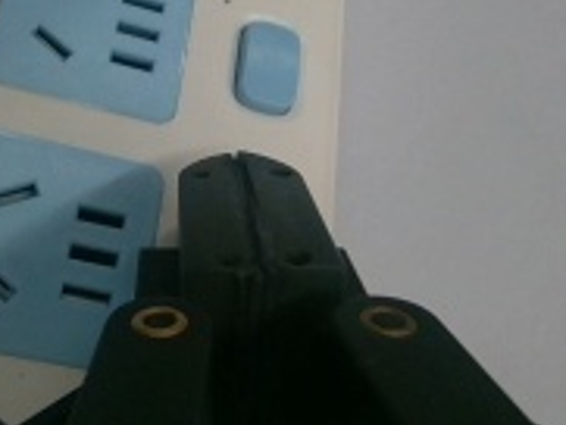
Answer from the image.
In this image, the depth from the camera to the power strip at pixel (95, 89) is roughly 0.112 meters.
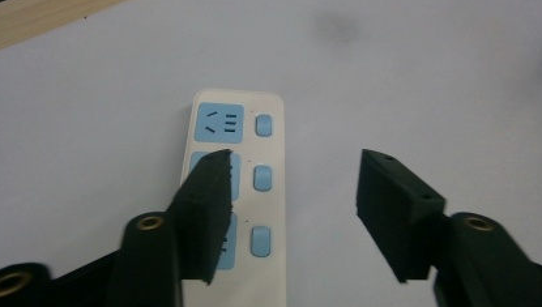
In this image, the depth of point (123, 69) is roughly 0.259 meters.
